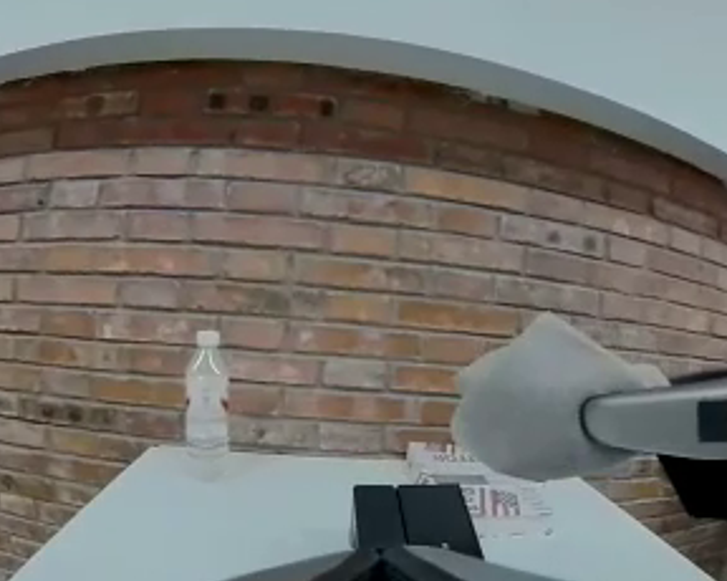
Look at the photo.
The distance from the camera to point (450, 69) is 60 centimeters.
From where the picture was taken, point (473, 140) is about 69 centimeters away.
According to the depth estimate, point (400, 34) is 54 centimeters from the camera.
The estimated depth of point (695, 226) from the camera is 74 centimeters.
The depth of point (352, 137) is 67 centimeters.
